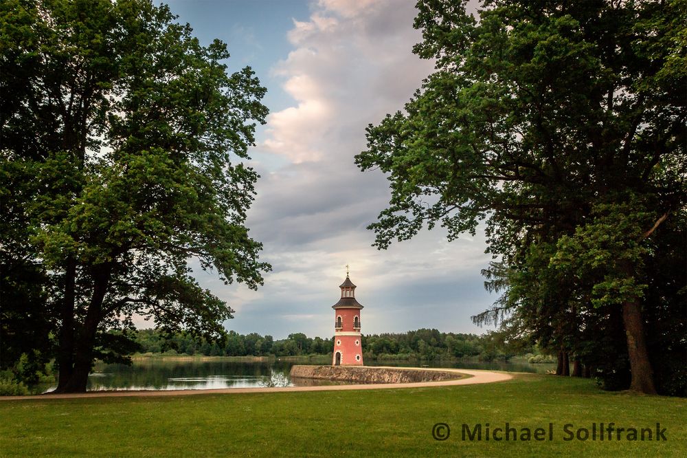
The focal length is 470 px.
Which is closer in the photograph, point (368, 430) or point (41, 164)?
point (368, 430)

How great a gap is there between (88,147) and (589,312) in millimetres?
23166

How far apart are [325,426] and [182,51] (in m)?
15.4

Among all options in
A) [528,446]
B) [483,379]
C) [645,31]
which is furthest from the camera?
[483,379]

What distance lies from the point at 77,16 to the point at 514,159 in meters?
17.2

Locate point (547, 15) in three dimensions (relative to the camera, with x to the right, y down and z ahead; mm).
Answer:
(7476, -7803, 17156)

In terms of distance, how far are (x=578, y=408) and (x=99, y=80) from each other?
62.3 ft

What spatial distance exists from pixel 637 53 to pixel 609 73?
992 millimetres

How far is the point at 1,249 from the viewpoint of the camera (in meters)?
17.2

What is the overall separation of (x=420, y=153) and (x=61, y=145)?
45.3 ft

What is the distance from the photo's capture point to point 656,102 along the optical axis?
16109 mm

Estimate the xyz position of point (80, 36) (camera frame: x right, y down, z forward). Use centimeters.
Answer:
(-879, -643, 1565)

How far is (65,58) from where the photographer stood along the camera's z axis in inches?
640

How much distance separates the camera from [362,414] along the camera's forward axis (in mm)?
11906

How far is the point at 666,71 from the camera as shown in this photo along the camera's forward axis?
13797mm

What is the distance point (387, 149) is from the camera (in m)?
19.3

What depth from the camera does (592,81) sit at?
16.0 metres

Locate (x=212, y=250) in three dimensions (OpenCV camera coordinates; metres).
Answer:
(-4.63, 0.76, 16.58)

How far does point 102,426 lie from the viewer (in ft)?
33.1

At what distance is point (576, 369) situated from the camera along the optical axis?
1198 inches

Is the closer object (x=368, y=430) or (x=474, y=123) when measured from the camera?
(x=368, y=430)

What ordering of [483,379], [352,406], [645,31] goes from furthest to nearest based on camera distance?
[483,379], [645,31], [352,406]

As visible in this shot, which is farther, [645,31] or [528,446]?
[645,31]
